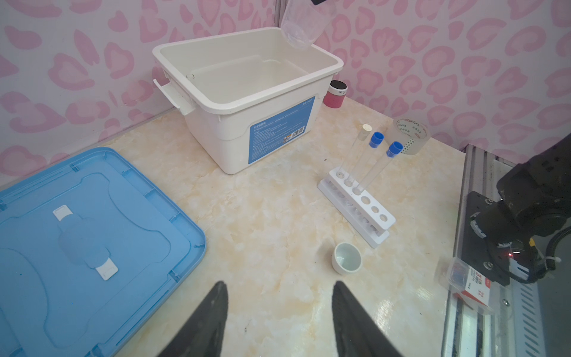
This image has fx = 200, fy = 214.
To grasp the blue lid at pixel 102,246, the jaws have to slide left.
The side of the gripper that the white holed rack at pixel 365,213 is on is the right.
The white holed rack lies ahead of the gripper tips, along the gripper axis, by 228 mm.
